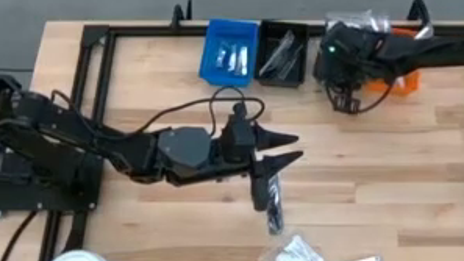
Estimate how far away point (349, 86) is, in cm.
104.6
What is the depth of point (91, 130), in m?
0.72
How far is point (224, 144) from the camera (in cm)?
78.0
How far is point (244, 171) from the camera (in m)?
0.80
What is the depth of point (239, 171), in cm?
79.1
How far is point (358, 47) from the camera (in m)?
0.92
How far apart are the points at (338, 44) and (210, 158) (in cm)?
32.5
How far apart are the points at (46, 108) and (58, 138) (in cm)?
4.9
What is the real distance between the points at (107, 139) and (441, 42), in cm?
53.9
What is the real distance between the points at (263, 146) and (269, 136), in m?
0.03
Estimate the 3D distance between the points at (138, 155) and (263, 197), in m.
0.20
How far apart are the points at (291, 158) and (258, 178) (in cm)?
7.8
